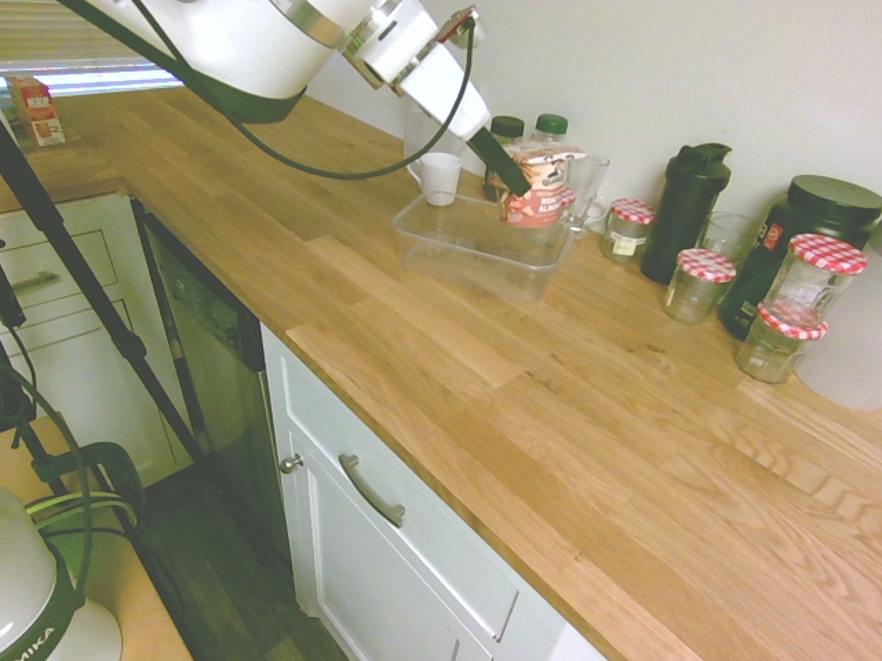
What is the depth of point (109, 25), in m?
0.351
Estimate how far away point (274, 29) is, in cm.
39.9
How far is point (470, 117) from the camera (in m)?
0.471
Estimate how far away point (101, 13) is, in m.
0.342
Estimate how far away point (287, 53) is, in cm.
41.2
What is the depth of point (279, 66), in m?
0.418
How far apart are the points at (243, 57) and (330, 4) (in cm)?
7.7
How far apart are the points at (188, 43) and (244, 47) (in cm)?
3.9
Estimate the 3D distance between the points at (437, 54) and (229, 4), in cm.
16.3
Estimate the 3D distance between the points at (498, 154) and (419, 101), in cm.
11.5
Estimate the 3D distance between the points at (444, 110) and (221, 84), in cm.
18.0
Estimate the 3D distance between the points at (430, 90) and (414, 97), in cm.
1.5
